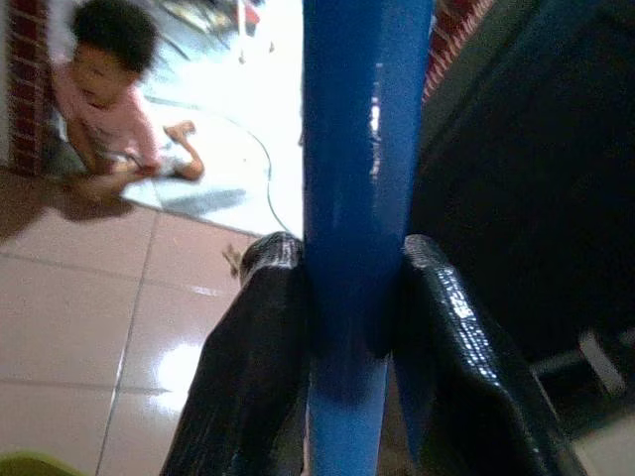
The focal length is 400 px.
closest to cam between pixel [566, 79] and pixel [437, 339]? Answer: pixel [437, 339]
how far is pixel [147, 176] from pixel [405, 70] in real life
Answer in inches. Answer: 46.9
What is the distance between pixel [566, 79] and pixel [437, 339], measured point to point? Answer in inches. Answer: 42.9
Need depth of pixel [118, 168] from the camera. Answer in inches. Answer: 42.9
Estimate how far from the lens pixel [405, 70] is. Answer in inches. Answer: 2.5
